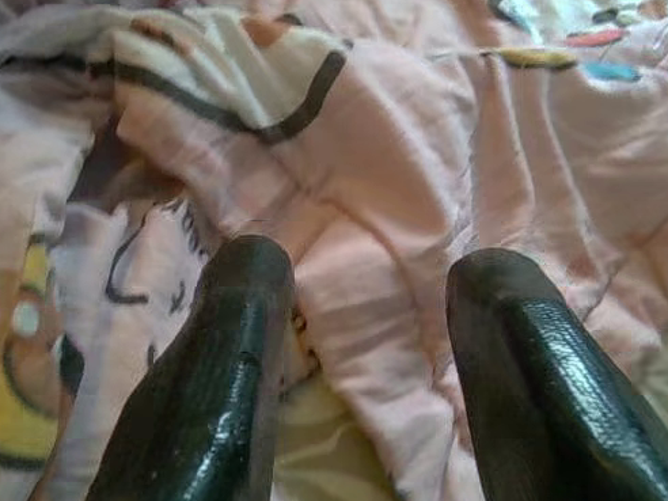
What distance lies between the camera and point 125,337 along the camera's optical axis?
201mm

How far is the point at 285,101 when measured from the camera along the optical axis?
0.29 meters

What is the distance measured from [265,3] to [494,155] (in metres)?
0.24

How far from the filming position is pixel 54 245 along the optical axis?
19.5cm

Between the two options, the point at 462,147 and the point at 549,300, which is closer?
the point at 549,300

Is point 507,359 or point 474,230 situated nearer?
point 507,359

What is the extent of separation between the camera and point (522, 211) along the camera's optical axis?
1.011ft

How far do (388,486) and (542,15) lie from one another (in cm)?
42.5

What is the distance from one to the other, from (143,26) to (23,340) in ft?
0.53

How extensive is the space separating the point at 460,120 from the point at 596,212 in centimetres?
9.8

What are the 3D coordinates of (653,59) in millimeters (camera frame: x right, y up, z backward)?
(236, 142, -400)

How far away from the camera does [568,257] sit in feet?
1.02

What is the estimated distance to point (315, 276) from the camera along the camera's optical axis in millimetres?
259

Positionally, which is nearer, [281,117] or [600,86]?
[281,117]

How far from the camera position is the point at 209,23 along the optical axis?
0.940ft

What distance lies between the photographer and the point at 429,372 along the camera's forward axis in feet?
0.87

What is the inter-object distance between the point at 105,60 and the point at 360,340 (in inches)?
7.00

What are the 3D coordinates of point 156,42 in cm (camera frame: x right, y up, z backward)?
(-8.4, 9.8, -25.3)

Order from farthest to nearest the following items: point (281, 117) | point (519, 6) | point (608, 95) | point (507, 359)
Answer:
point (519, 6) > point (608, 95) > point (281, 117) > point (507, 359)

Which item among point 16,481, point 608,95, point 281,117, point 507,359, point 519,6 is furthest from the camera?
point 519,6

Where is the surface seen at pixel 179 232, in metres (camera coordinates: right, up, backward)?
(-0.070, 0.008, -0.246)

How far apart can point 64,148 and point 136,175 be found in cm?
3.5

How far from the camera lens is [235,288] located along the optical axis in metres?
0.08
